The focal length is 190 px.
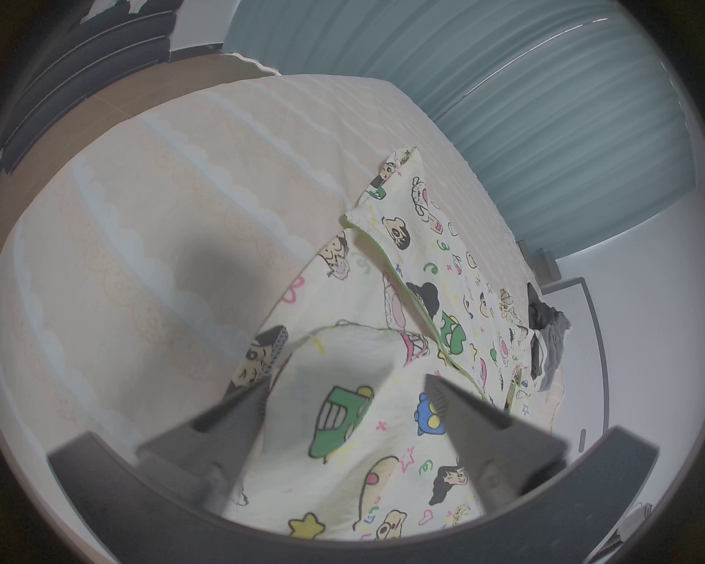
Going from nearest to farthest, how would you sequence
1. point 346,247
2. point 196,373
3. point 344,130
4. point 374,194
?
1. point 196,373
2. point 346,247
3. point 374,194
4. point 344,130

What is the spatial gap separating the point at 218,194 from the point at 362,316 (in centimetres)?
13.5

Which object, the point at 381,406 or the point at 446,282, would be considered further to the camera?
the point at 446,282

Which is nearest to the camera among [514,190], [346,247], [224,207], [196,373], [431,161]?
[196,373]

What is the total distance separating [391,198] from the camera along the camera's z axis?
0.215m

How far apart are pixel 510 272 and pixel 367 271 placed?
721 millimetres

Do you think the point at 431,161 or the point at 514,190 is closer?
the point at 431,161

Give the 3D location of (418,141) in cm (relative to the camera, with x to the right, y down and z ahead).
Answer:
(17.3, -36.8, 41.3)

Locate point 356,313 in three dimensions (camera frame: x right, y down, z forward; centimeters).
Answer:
(0.3, 2.2, 13.3)

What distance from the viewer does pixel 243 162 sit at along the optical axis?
0.416 feet

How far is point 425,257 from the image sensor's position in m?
0.206

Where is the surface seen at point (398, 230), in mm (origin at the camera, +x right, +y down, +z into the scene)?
(51, -56, 199)

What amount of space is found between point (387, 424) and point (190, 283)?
5.95 inches

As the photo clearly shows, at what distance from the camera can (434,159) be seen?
438mm

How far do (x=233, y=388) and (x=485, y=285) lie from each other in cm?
40.1

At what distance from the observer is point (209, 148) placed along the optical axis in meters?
0.111

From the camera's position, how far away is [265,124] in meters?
0.152

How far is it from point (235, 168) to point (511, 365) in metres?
0.529

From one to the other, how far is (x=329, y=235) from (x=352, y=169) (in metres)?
0.107

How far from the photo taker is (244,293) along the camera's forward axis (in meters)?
0.103

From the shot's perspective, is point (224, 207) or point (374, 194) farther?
point (374, 194)

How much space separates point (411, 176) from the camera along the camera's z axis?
0.223 metres

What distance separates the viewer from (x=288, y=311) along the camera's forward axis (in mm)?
109
